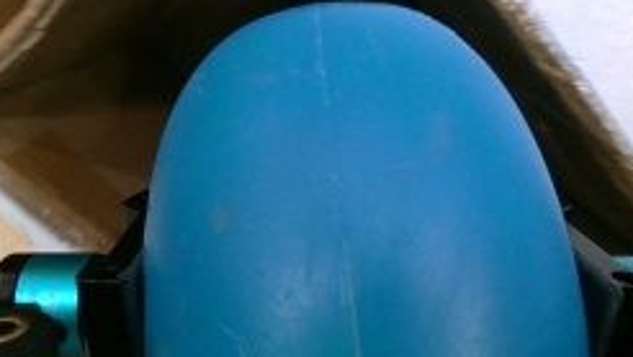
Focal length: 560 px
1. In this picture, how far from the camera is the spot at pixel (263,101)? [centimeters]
~7.9cm
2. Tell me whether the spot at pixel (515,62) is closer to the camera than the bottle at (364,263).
nope
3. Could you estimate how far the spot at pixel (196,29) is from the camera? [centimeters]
~25.9cm
